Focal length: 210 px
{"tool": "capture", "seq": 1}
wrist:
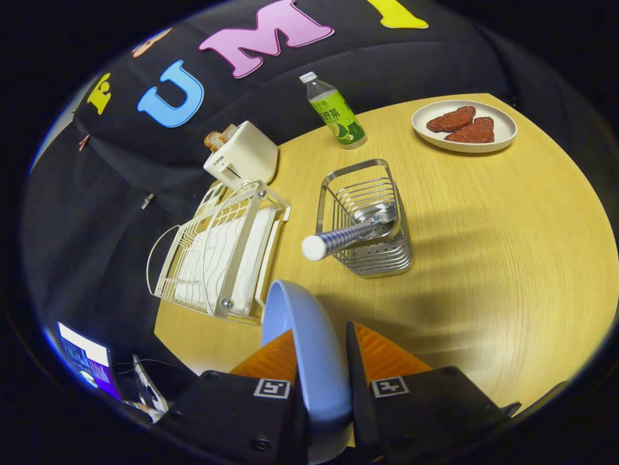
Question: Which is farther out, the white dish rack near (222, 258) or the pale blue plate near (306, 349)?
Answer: white dish rack

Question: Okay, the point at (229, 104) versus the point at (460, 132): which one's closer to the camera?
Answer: point at (460, 132)

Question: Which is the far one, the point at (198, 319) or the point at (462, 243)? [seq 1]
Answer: point at (198, 319)

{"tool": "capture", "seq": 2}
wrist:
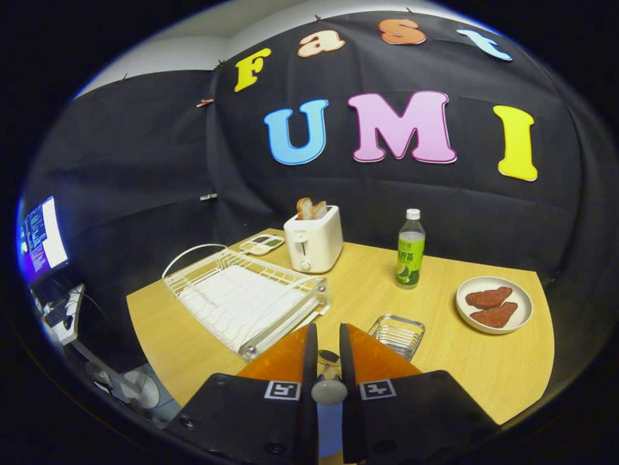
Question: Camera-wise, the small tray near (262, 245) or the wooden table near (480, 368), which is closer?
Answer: wooden table

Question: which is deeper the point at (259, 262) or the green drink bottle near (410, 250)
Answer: point at (259, 262)

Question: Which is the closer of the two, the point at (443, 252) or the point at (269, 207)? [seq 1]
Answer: point at (443, 252)

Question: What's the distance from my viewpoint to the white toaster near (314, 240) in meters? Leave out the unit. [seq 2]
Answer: 0.526

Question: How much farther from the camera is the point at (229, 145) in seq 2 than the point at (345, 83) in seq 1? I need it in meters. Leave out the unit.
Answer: 0.472

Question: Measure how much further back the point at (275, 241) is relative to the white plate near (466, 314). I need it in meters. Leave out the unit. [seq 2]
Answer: 0.501

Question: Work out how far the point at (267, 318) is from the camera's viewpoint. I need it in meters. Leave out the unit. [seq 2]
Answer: 0.403

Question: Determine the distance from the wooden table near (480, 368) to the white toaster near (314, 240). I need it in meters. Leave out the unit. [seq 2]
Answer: 0.491

